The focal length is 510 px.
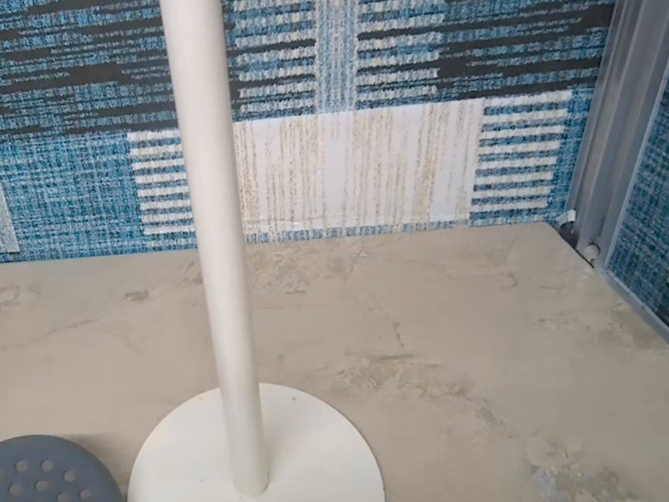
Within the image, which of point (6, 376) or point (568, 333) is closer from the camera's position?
point (6, 376)

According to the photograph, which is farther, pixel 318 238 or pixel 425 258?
pixel 318 238

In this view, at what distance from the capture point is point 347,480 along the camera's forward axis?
299mm

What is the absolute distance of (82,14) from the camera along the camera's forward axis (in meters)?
0.413

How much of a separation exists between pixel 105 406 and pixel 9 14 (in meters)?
0.331

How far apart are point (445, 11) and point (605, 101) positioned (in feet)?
0.494

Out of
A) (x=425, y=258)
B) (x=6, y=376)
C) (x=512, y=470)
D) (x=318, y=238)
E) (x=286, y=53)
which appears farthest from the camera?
(x=318, y=238)

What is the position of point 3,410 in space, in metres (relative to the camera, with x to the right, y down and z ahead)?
(-0.231, 0.106, 0.317)

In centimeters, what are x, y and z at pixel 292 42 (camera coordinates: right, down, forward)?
(-4.0, -17.1, 46.0)

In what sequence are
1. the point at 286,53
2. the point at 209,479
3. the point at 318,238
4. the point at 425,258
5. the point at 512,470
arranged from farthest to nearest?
the point at 318,238 → the point at 425,258 → the point at 286,53 → the point at 512,470 → the point at 209,479

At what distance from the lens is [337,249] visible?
50.6 centimetres

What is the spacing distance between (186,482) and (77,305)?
0.683 ft

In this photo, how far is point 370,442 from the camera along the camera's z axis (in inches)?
12.91

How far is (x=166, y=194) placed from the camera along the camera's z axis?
1.652ft

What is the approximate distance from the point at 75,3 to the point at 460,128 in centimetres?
36.1

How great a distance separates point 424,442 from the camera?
332 millimetres

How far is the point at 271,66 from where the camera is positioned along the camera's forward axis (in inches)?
18.36

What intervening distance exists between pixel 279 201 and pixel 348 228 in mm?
76

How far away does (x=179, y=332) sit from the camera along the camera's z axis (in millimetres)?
398

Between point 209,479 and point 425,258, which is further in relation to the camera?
point 425,258

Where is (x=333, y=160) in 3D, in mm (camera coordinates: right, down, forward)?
(-6, -81, 516)

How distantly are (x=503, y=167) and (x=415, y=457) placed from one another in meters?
0.307

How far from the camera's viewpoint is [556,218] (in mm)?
578
